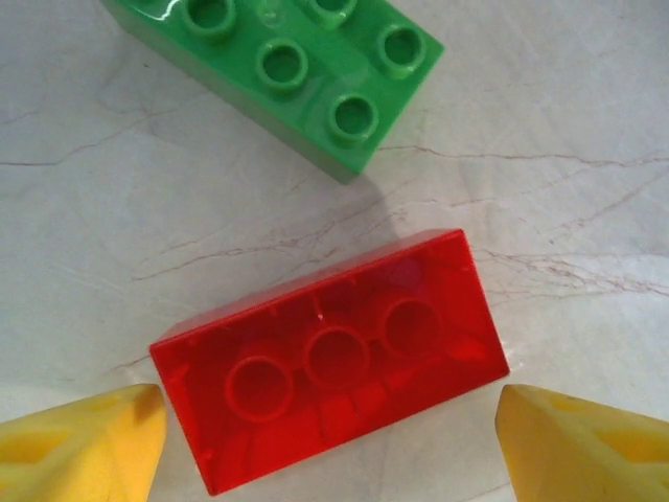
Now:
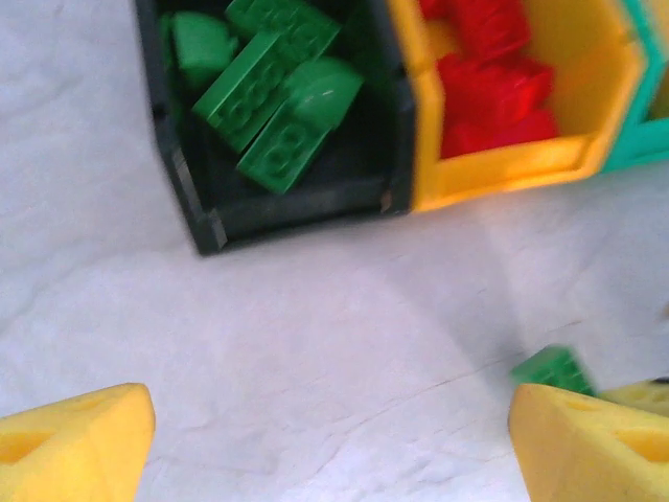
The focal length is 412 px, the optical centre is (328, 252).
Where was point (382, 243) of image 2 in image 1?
out of view
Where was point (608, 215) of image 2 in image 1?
out of view
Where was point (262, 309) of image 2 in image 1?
out of view
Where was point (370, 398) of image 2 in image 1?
out of view
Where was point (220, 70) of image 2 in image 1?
out of view
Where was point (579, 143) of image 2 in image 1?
out of view
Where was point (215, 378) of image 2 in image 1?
out of view
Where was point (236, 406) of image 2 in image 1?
out of view
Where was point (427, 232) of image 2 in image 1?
out of view
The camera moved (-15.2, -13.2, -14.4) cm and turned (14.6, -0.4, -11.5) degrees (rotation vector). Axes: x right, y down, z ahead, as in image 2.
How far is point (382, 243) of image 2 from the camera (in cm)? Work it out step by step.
In image 1: out of view, so can't triangulate
Depth by eye ≈ 25.8 cm
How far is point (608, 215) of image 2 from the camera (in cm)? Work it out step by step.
In image 1: out of view, so can't triangulate
Depth by eye ≈ 27.9 cm
